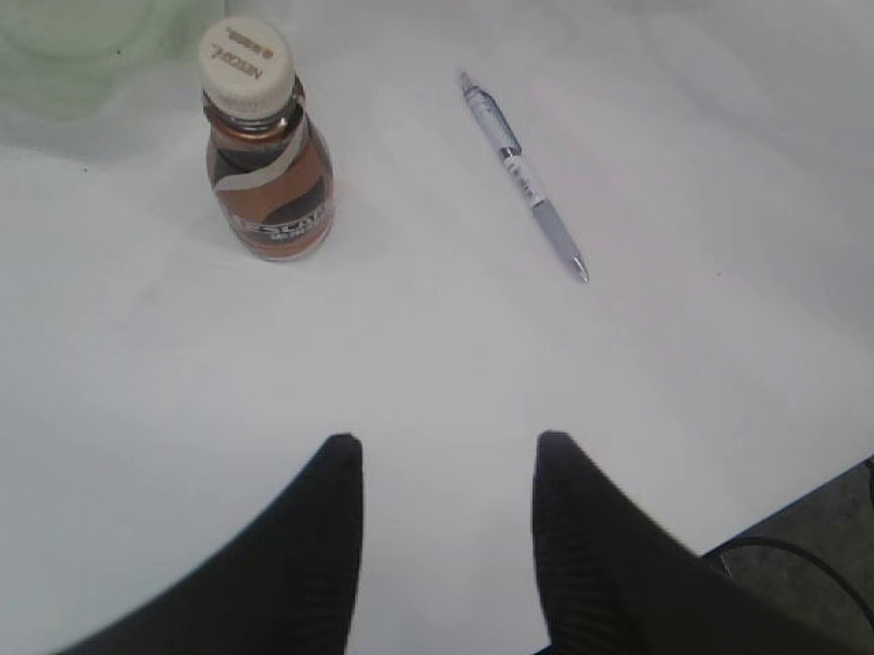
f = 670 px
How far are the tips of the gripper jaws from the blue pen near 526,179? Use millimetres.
The blue pen near 526,179 is located 315 mm from the end effector's fingertips.

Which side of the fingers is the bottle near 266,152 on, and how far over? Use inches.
The sideways correction needed to align the end effector with the bottle near 266,152 is 2.8 in left.

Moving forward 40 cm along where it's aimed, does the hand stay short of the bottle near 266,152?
no

